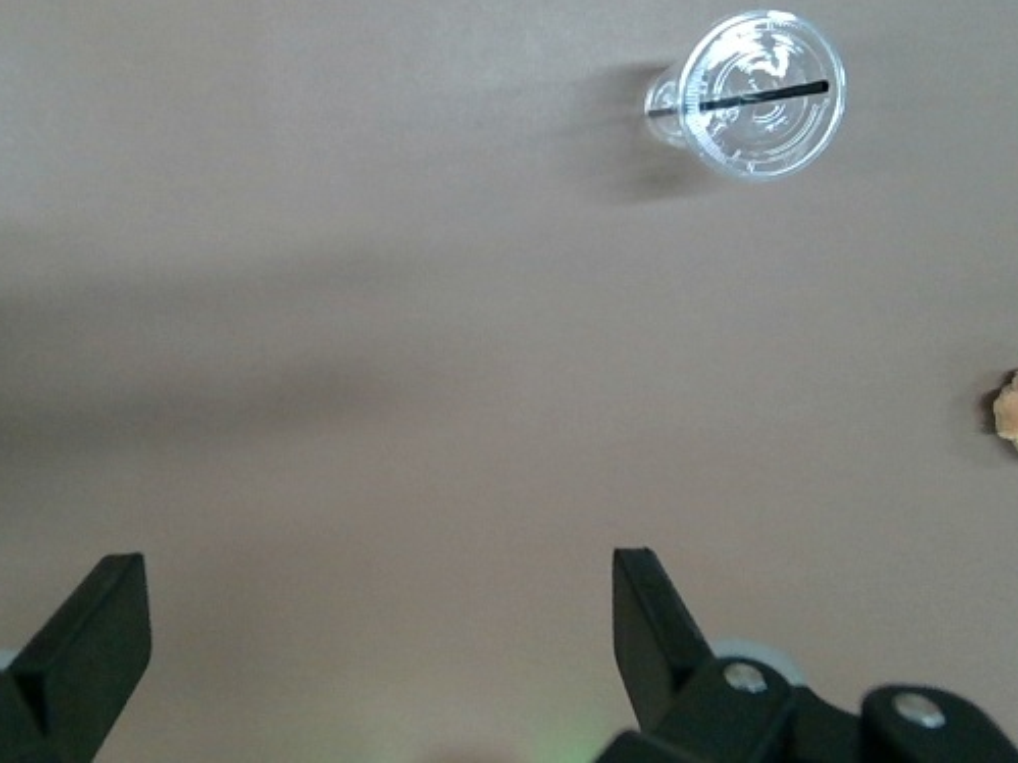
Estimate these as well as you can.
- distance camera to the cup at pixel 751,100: 0.460 meters
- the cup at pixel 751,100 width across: 0.097 meters
